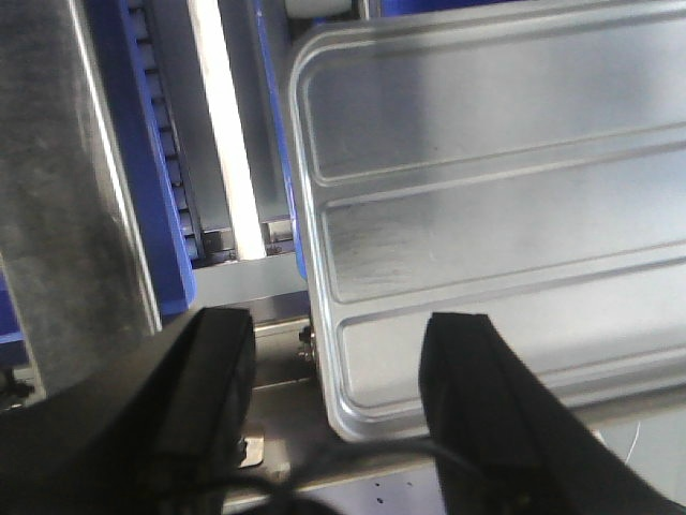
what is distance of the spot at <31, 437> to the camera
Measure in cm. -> 6.7
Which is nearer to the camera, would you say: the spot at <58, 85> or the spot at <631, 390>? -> spot at <58, 85>
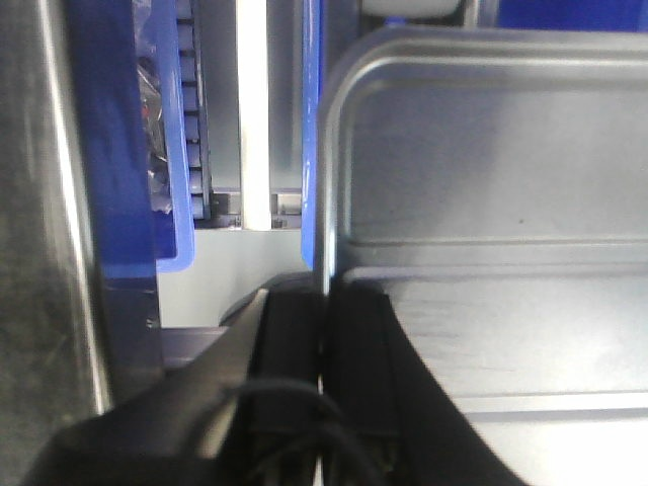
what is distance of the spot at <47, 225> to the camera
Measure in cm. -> 10.0
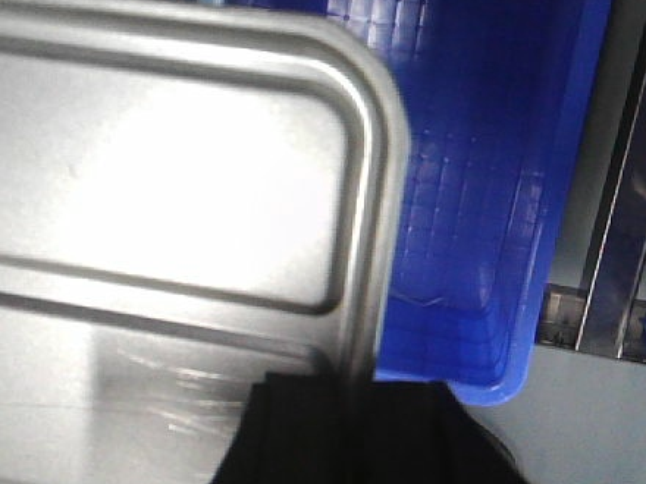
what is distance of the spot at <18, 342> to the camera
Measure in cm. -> 12.9
